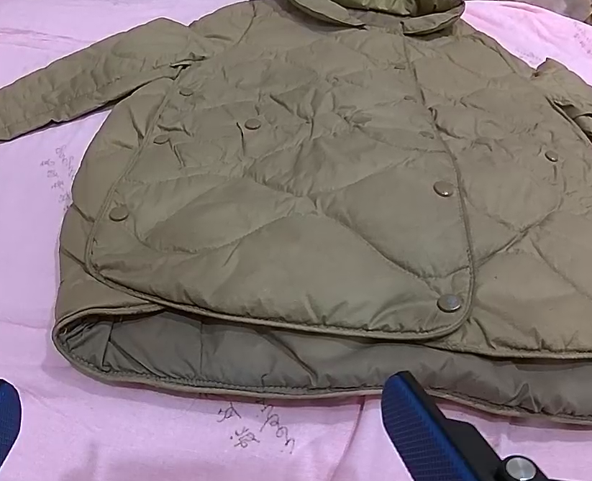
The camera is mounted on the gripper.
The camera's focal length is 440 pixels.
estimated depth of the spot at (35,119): 38.8 centimeters
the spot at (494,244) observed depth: 25.4 centimeters
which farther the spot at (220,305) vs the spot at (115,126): the spot at (115,126)
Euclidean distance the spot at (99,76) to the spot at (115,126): 13.6 centimeters
